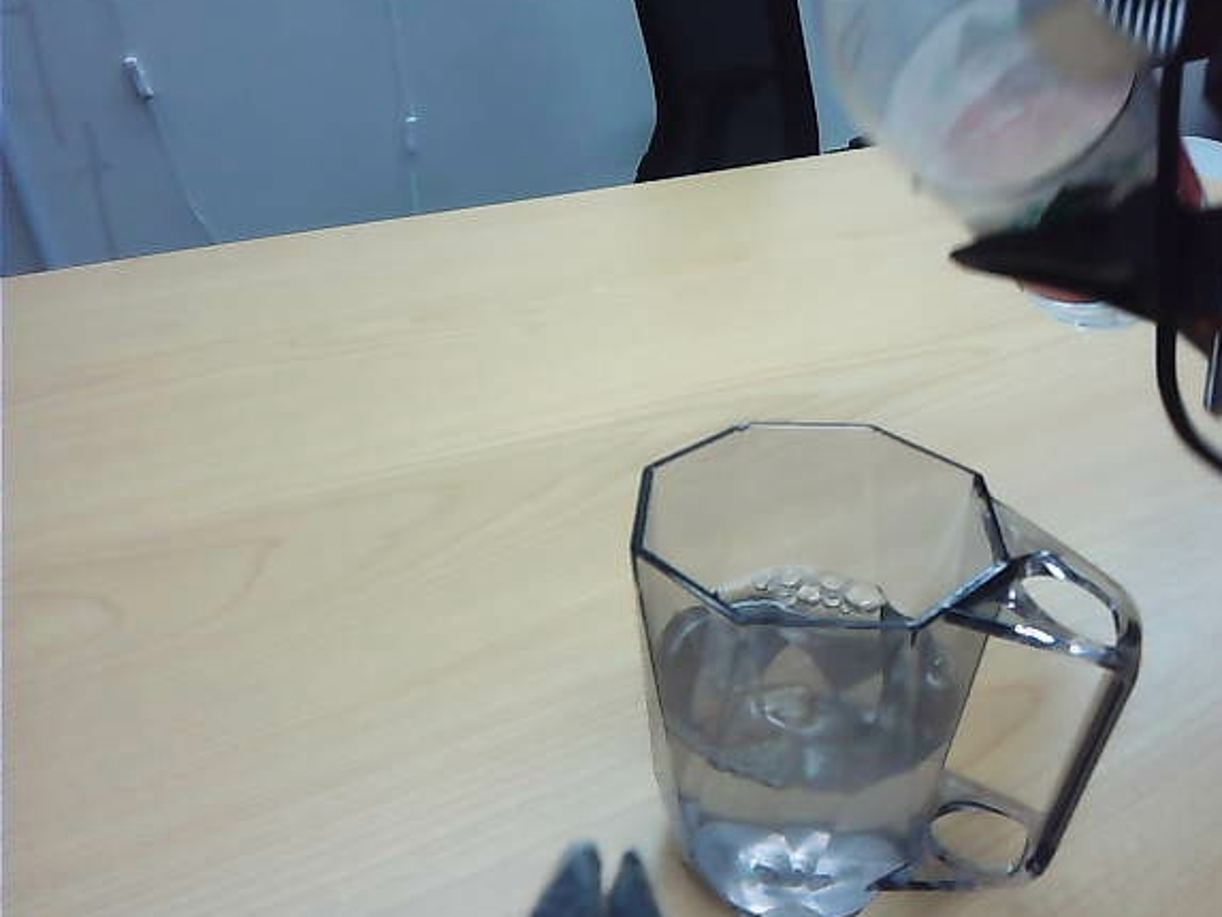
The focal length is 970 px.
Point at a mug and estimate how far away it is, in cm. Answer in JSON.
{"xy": [854, 668], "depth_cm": 18.6}
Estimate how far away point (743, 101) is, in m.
1.474
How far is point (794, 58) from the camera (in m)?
1.373
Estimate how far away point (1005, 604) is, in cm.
19.2
